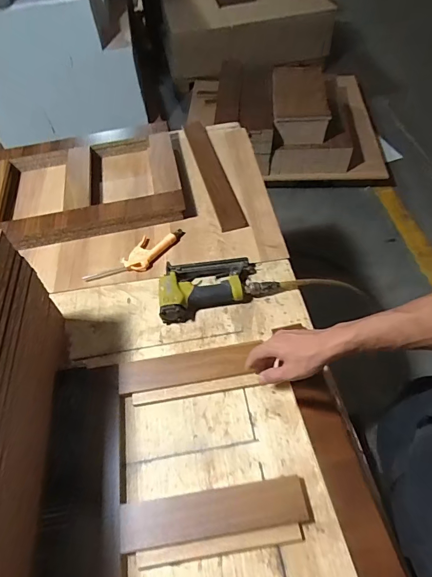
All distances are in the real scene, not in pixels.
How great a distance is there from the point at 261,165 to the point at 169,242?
140.9 centimetres

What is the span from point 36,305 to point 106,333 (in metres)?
0.147

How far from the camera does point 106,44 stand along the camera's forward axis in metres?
2.189

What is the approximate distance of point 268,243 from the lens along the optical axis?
885 mm

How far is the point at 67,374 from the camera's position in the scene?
0.678 m

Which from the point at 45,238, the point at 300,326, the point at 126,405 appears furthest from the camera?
the point at 45,238

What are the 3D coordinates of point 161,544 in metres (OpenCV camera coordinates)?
(-0.077, 0.360, 0.529)

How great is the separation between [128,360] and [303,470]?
1.185 feet

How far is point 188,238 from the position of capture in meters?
0.913

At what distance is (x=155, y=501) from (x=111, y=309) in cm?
38.2

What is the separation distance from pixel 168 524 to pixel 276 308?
1.396 feet

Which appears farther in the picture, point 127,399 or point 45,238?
point 45,238

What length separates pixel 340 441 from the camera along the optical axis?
601 mm

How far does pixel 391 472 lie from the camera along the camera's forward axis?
1.791ft

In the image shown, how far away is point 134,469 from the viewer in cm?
60.1

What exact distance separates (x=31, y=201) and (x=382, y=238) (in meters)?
1.766

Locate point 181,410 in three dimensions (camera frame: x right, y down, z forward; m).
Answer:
(-0.061, 0.213, 0.656)

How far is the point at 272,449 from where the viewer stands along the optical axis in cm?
60.8

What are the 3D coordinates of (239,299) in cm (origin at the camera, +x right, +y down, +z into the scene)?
(4.9, 2.3, 77.1)

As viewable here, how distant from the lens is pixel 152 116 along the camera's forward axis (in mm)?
2641

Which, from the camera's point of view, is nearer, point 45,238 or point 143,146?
point 45,238

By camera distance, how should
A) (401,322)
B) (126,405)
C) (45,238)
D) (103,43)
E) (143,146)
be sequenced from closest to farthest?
1. (401,322)
2. (126,405)
3. (45,238)
4. (143,146)
5. (103,43)

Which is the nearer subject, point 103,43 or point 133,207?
point 133,207
